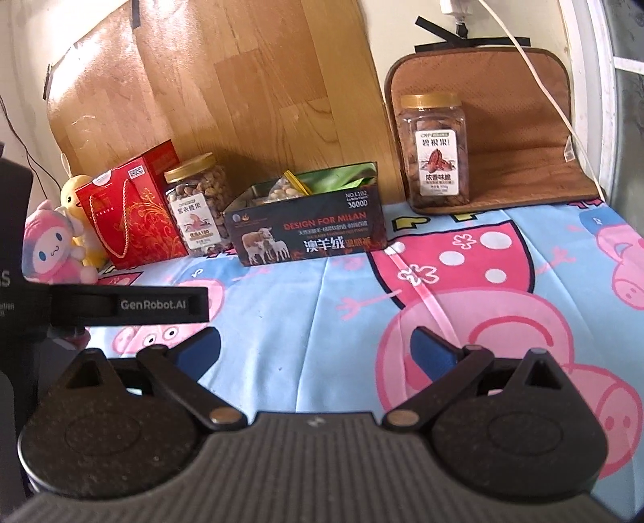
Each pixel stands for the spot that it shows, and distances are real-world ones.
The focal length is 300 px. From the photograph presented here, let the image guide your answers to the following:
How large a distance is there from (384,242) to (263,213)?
5.86 inches

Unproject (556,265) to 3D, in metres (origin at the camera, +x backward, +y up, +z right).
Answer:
(-0.239, -0.006, 0.251)

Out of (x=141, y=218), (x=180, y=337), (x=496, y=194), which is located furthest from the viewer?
(x=141, y=218)

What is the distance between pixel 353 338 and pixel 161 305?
6.66 inches

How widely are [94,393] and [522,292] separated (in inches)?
11.94

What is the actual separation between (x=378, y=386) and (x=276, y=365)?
0.09 metres

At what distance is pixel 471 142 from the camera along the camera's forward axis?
429 millimetres

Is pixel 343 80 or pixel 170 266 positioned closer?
pixel 343 80

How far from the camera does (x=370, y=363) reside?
0.22 m

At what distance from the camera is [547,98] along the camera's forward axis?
352 millimetres

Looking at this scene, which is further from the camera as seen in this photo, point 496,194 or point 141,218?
point 141,218

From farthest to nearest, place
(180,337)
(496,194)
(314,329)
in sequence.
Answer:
(496,194) → (180,337) → (314,329)

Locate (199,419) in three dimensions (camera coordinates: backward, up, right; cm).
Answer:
(-5.5, -3.5, -2.5)

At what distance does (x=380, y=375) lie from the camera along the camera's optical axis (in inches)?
8.29

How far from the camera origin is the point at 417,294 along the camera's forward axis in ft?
0.89

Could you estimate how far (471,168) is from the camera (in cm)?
44.7

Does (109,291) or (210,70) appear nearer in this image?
(109,291)

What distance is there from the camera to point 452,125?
33.7cm

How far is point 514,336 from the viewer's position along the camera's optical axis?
7.76 inches

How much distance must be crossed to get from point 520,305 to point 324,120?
40.4cm

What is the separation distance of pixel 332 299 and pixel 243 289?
11.7 centimetres

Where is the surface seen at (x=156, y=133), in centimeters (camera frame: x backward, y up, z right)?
(-49.7, 24.8, -31.4)

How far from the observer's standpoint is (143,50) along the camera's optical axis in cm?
39.3
